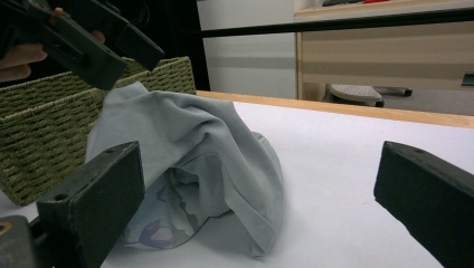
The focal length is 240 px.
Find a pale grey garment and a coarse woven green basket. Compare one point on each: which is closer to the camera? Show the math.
Pale grey garment: pixel (212, 170), depth: about 24.3 cm
Coarse woven green basket: pixel (49, 105), depth: about 33.7 cm
Depths: 24.3 < 33.7
Closer: pale grey garment
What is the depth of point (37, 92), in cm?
52.0
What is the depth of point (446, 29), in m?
1.089
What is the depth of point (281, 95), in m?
1.708
